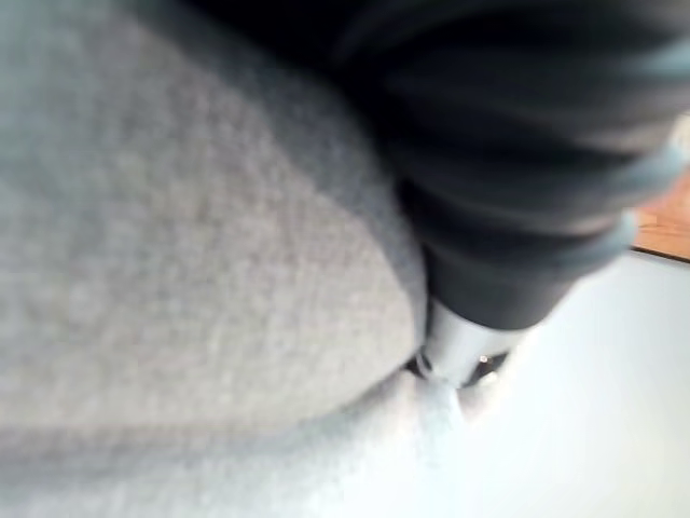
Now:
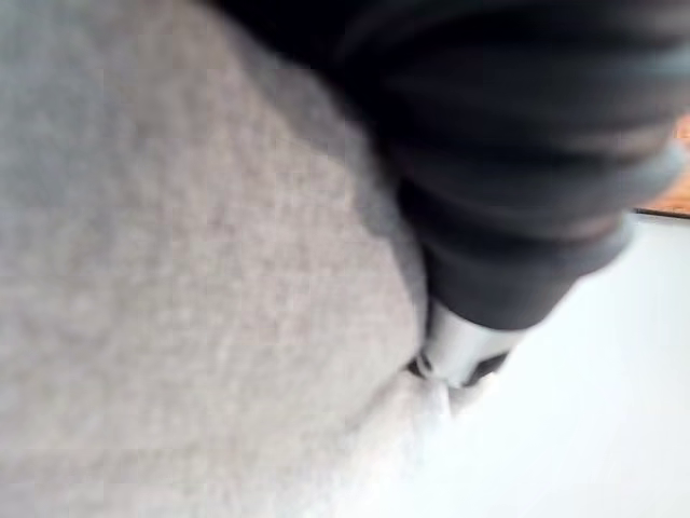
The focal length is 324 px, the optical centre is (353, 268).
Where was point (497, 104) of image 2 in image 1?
on the gripper
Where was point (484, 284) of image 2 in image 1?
on the gripper
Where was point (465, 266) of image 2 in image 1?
on the gripper
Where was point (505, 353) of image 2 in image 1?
on the gripper
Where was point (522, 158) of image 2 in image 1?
on the gripper
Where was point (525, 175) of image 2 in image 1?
on the gripper
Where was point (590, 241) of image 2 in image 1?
on the gripper
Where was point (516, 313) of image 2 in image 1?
on the gripper
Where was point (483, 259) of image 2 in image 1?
on the gripper
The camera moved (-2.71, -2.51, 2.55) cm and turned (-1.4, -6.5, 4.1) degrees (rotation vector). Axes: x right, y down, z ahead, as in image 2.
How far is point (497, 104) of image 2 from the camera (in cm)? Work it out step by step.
In image 1: it moves with the camera, so can't triangulate
Estimated depth ≈ 4.2 cm
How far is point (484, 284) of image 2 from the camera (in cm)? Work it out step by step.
In image 1: it moves with the camera, so can't triangulate
Estimated depth ≈ 7.0 cm
